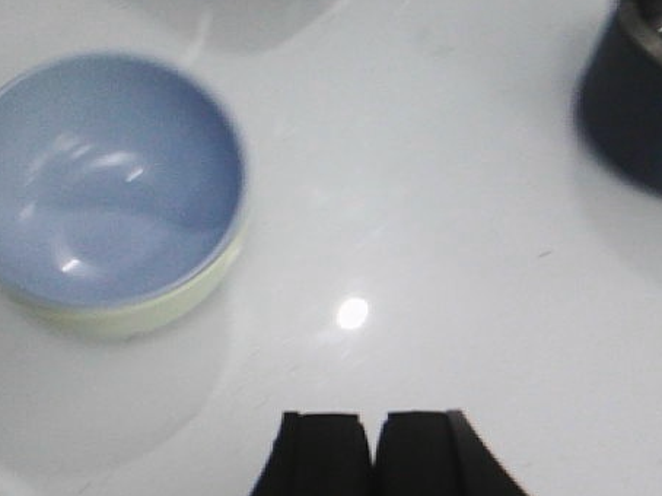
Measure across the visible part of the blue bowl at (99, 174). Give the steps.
Physical size: about 14.2 cm
Edge pixels: (100, 54), (100, 331)
Size in pixels = 331 - 54 = 277 px
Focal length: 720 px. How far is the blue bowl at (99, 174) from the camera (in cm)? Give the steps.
Depth = focal length * physical size / size in pixels = 720 * 14.2 / 277 = 36.9 cm
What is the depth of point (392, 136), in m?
0.49
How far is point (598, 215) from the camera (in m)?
0.46
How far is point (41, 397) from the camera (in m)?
0.36
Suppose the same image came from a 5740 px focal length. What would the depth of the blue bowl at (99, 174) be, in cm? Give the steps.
Depth = focal length * physical size / size in pixels = 5740 * 14.2 / 277 = 294.3 cm
